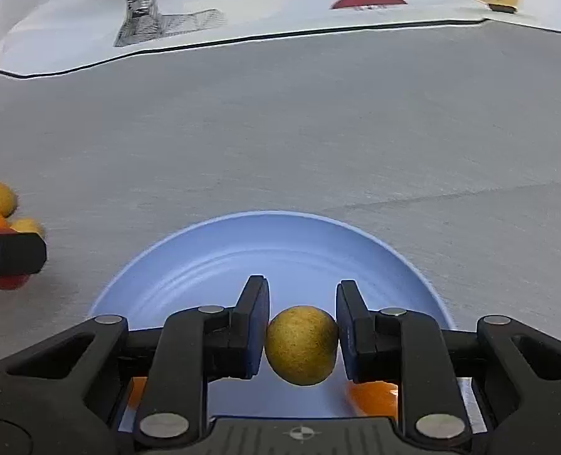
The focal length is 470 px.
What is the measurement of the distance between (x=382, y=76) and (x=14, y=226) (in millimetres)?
316

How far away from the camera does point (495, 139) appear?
32.5 centimetres

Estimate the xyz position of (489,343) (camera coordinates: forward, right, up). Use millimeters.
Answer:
(84, 40, -24)

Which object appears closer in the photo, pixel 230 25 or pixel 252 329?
pixel 252 329

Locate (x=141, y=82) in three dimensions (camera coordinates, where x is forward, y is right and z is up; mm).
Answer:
(407, -130, 132)

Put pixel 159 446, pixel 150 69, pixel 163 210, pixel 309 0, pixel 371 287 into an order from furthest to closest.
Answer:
pixel 309 0
pixel 150 69
pixel 163 210
pixel 371 287
pixel 159 446

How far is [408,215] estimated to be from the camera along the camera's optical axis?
0.297 m

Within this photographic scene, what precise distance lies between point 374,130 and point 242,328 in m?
0.271

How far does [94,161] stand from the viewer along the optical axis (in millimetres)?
355

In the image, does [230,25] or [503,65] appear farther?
[230,25]

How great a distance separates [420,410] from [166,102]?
37.0cm

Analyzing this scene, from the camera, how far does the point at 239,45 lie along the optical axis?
1.394 feet

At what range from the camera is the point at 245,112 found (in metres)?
0.370

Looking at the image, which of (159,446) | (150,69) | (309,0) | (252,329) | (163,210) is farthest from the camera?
(309,0)

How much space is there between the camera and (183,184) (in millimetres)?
332

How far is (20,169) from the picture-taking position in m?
0.357

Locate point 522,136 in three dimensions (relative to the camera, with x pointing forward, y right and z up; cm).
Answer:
(32.3, 18.7, 6.8)

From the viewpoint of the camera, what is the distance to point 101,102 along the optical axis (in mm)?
398

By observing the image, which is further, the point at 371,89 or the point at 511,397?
the point at 371,89

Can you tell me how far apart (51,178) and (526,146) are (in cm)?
37.4

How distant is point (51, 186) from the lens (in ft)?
1.124

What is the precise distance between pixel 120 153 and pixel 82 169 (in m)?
0.034

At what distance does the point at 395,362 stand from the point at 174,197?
10.09 inches
